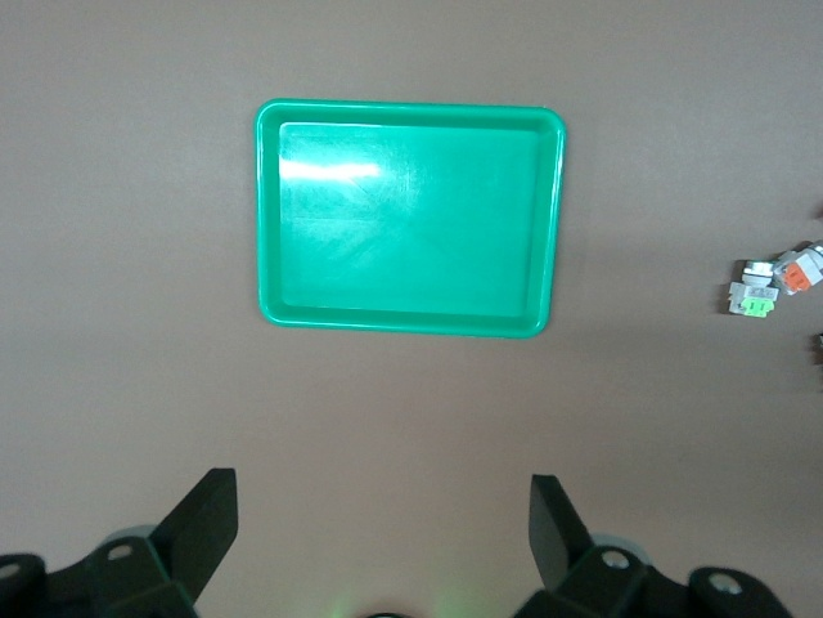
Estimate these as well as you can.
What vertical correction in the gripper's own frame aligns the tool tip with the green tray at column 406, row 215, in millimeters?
Up by 140mm.
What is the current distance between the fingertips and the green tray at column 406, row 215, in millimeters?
450mm.
